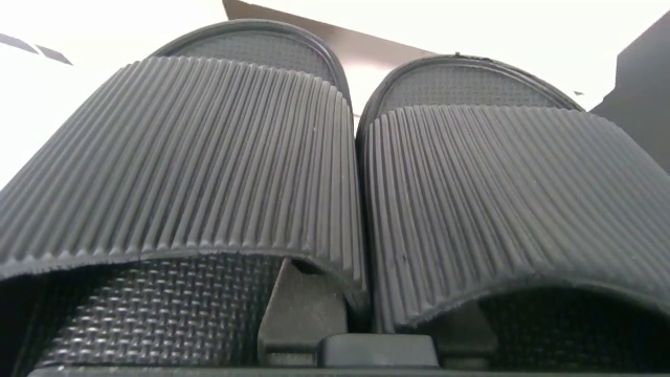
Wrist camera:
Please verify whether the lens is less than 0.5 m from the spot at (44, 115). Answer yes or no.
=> no
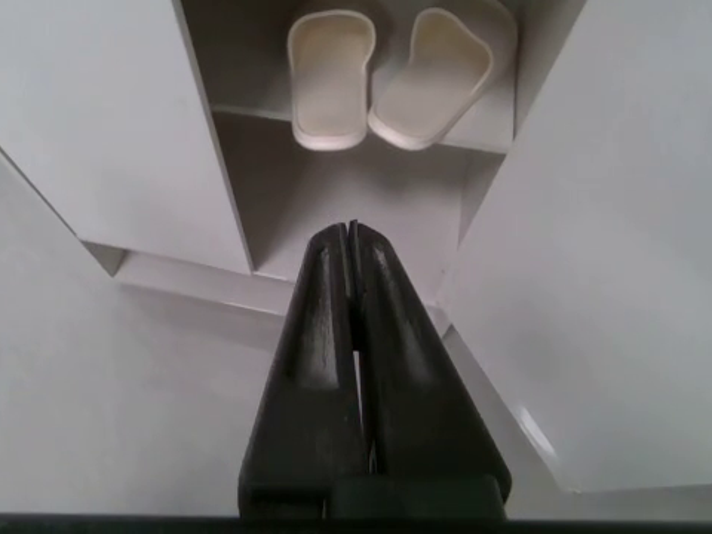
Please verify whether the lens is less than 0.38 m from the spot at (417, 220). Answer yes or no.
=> no
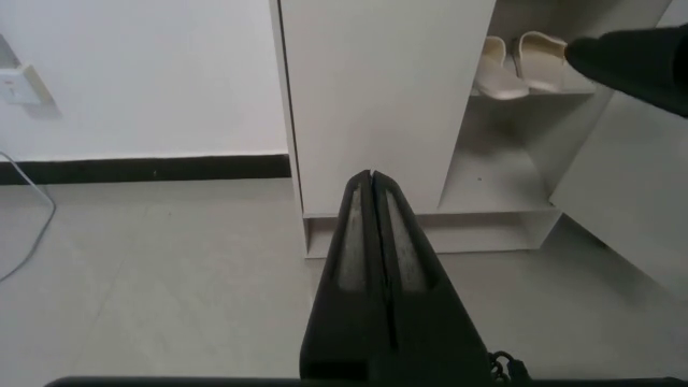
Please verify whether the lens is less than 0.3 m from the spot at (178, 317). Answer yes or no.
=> no
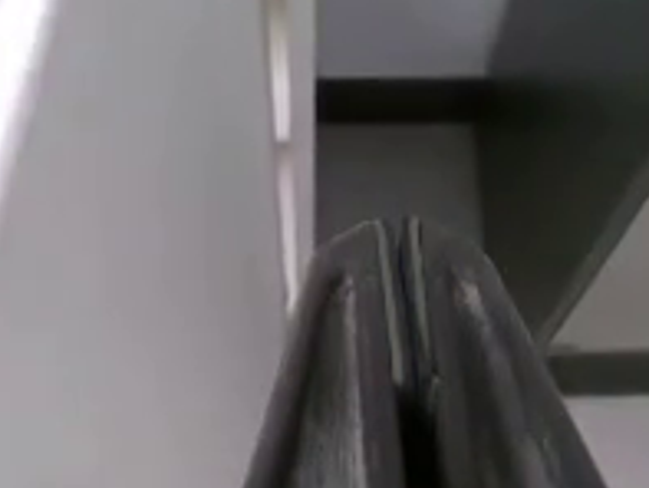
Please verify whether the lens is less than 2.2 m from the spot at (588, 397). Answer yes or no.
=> yes
